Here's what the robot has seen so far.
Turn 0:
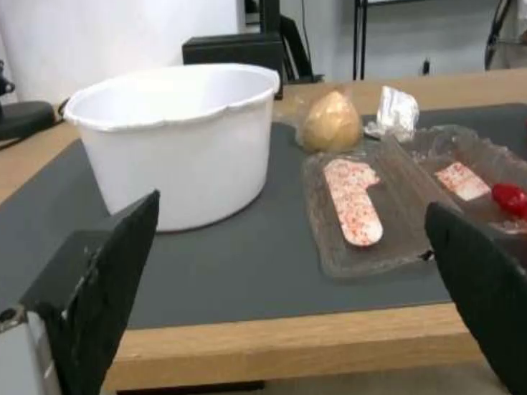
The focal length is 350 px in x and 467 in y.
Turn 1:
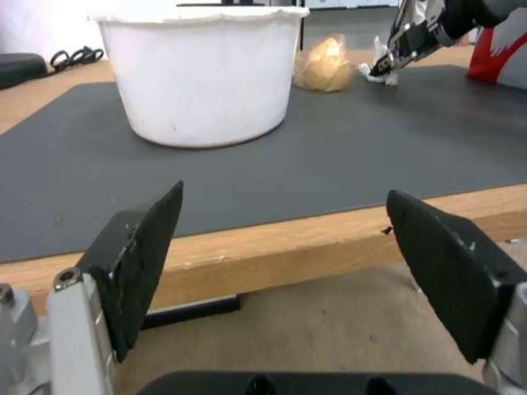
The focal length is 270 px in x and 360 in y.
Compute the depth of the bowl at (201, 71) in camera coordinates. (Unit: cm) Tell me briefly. Its depth is about 21.7 cm.
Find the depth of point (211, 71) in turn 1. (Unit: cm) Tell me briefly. The depth is 21.9 cm.
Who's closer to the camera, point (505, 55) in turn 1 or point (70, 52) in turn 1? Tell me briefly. That would be point (505, 55) in turn 1.
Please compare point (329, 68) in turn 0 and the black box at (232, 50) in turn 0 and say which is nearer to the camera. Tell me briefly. The black box at (232, 50) in turn 0 is closest.
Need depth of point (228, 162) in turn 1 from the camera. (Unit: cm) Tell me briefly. It's about 24.0 cm away.
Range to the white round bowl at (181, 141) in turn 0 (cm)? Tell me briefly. It's 29.9 cm away.
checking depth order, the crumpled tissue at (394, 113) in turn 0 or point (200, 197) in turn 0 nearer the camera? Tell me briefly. Point (200, 197) in turn 0, by the look of it.
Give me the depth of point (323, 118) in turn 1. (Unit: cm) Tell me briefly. It's 32.5 cm away.
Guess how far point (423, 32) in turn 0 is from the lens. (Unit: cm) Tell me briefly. Point (423, 32) in turn 0 sits about 296.2 cm away.
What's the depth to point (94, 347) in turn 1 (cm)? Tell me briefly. The depth is 6.3 cm.
